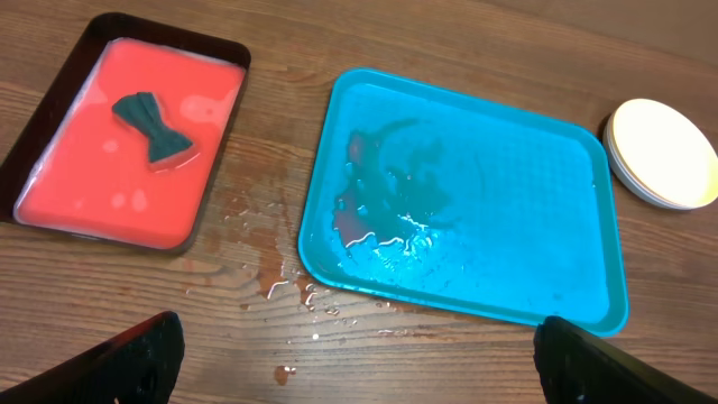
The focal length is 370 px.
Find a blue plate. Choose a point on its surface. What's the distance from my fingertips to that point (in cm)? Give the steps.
Where the fingertips would meet: at (356, 331), depth ≈ 9.5 cm
Blue plate: at (460, 220), depth ≈ 46.0 cm
Ahead = object depth − fingertip depth = 46.0 − 9.5 = 36.5 cm
Right of the fingertips ≈ 12.8 cm
Down from the fingertips ≈ -1.1 cm
Straight-line distance = √(ahead² + right² + down²) = √(36.5² + 12.8² + (-1.1)²) = 38.7 cm
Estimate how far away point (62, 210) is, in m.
0.366
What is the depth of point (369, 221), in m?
0.434
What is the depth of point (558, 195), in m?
0.506
